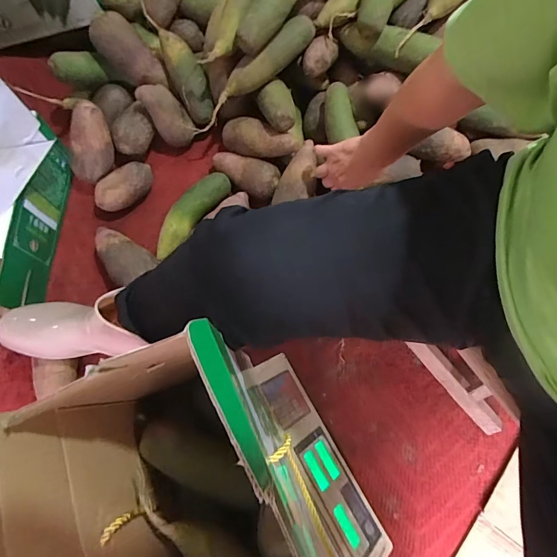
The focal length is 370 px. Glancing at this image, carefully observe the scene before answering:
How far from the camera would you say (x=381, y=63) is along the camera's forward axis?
65.8 cm

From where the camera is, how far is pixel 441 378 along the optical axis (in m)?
0.64

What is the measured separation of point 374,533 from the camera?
564mm

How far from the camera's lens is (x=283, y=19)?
62.1cm

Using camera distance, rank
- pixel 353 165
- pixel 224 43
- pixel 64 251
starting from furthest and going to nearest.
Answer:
pixel 64 251 > pixel 224 43 > pixel 353 165

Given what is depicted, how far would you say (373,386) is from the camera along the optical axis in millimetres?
651

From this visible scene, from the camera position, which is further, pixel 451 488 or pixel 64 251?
pixel 64 251

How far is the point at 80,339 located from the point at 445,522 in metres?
0.64

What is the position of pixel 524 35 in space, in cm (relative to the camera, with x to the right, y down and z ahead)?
(17.0, -16.8, 25.9)

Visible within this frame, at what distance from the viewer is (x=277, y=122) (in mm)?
650

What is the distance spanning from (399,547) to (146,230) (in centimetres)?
69.8

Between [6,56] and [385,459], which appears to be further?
[6,56]

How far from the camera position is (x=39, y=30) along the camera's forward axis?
0.78 metres

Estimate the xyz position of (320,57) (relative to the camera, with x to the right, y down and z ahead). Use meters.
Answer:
(0.074, -0.389, 0.661)

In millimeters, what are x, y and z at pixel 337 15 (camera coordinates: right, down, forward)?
(101, -449, 642)

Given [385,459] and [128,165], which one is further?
[128,165]

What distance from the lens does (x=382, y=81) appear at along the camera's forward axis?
643mm

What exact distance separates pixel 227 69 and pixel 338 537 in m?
0.77

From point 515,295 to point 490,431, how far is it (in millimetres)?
421

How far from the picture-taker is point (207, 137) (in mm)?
769

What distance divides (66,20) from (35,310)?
0.59m

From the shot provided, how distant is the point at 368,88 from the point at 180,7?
421 mm

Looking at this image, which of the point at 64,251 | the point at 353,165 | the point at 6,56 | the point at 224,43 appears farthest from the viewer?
the point at 6,56
